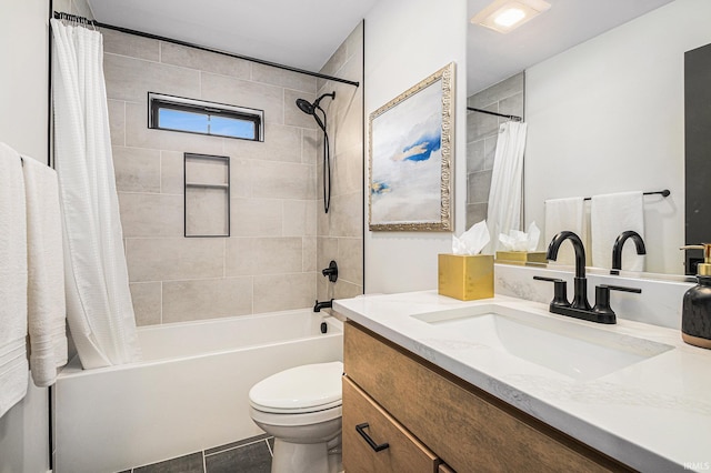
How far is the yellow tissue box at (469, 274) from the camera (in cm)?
112.5
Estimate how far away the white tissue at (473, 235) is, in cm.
118.2
